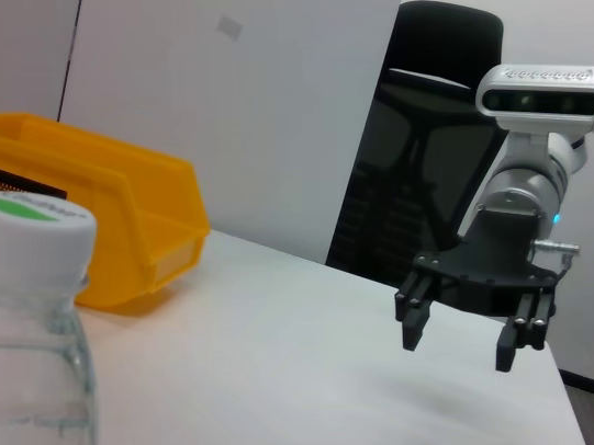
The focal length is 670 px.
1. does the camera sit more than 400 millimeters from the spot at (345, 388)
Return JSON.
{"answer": true}
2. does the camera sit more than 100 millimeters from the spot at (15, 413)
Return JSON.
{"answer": true}
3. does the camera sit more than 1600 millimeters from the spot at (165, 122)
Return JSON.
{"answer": false}
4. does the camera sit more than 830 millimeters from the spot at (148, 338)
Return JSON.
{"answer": false}
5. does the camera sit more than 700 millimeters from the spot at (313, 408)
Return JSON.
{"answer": false}
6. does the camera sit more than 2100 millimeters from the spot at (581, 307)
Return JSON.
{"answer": true}
